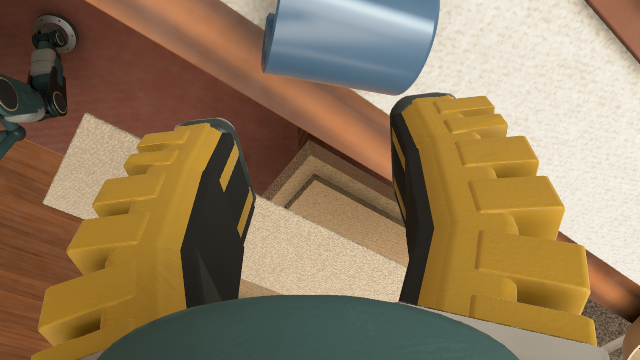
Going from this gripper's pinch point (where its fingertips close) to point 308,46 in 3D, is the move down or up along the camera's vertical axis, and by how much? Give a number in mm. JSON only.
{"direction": "up", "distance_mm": 79}

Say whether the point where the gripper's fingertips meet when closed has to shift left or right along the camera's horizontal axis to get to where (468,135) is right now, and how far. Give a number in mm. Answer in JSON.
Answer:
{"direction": "right", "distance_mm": 34}

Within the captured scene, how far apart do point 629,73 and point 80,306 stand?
454mm

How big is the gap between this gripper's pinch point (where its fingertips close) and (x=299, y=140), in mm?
780

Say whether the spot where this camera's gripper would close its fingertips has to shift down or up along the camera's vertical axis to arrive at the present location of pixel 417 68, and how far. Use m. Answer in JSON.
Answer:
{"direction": "up", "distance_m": 0.070}

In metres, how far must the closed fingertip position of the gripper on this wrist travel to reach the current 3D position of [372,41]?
0.166

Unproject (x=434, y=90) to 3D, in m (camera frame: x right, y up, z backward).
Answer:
(0.100, 0.079, -0.372)

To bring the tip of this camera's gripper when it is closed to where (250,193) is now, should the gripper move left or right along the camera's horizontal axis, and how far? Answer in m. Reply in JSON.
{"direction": "left", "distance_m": 0.020}

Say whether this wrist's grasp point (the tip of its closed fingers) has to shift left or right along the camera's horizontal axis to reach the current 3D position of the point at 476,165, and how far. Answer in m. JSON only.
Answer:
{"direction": "right", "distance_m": 0.032}

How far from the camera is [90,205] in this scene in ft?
1.349

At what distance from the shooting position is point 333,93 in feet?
1.230

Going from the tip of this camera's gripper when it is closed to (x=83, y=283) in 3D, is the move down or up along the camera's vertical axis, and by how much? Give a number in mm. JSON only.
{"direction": "down", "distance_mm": 20}

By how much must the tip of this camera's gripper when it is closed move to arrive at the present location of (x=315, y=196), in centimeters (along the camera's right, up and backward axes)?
(-0.8, -3.2, -67.7)

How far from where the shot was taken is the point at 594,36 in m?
0.352

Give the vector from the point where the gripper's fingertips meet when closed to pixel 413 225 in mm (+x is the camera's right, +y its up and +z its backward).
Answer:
(20, -11, 32)

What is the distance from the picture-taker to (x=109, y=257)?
80mm

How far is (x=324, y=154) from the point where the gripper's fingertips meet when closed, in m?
0.678

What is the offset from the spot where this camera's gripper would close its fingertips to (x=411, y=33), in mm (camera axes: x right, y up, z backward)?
(57, 88, -141)

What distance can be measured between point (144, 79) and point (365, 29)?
3.426ft

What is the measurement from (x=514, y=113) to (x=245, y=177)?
34.2 cm
